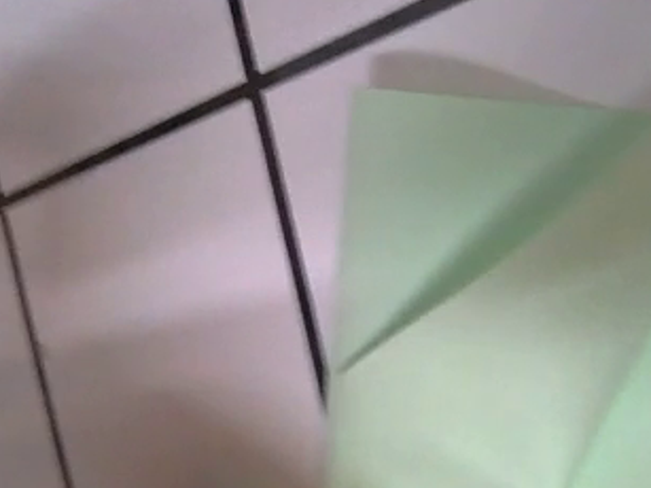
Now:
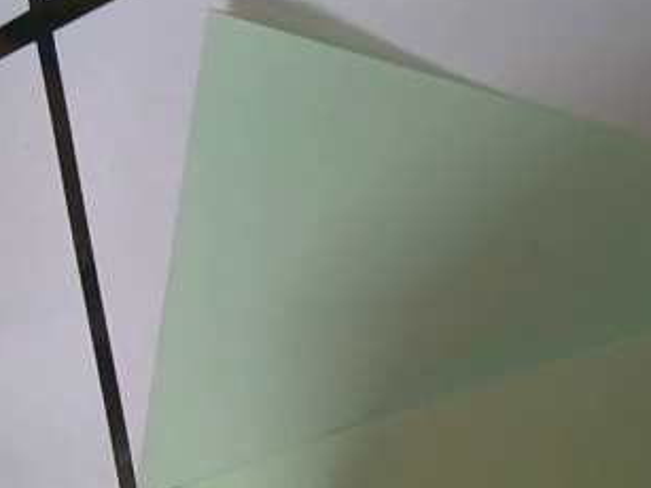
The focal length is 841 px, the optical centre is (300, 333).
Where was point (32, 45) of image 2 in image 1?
[247, 101]
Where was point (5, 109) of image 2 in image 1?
[222, 140]
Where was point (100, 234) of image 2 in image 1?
[299, 209]
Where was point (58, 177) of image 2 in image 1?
[266, 178]
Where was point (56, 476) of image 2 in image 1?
[257, 376]
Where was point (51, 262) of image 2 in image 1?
[259, 232]
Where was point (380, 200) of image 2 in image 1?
[488, 162]
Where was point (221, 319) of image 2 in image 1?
[388, 245]
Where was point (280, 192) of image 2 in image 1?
[427, 166]
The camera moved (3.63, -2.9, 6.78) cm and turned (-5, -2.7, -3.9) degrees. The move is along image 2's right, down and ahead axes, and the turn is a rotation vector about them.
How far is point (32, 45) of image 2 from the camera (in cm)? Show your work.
In image 1: (247, 101)
Lens distortion: small
Without the rotation = (247, 101) rotated by (5, 2.7, 3.9) degrees = (305, 18)
Parallax in x = 305 − 32 = 273 px
Pixels from centre = 305 − 300 = 5 px
Depth = (focal length × move right − pixels from centre × move ahead) ÷ parallax = (841 × 3.63 − 5 × 6.78) ÷ 273 = (3052.83 − 33.9) ÷ 273 = 3018.93 ÷ 273 = 11.1 cm
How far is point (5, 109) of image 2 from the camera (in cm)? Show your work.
In image 1: (222, 140)
Lens distortion: small
Without the rotation = (222, 140) rotated by (5, 2.7, 3.9) degrees = (277, 58)
Parallax in x = 277 − 5 = 272 px
Pixels from centre = 277 − 300 = -23 px
Depth = (focal length × move right − pixels from centre × move ahead) ÷ parallax = (841 × 3.63 − (-23) × 6.78) ÷ 272 = (3052.83 − (-155.94)) ÷ 272 = 3208.77 ÷ 272 = 11.8 cm
